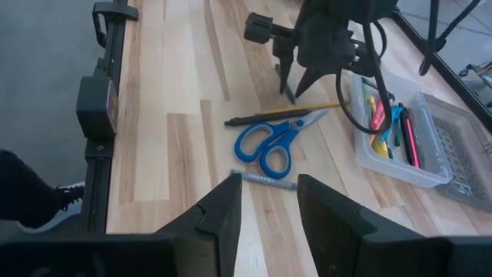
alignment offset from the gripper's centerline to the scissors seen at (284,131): right 0.040 m, down 0.052 m
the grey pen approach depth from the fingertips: 0.160 m
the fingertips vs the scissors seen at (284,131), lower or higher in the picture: lower
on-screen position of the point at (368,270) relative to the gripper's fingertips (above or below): below
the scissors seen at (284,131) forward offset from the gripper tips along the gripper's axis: 0.225 m
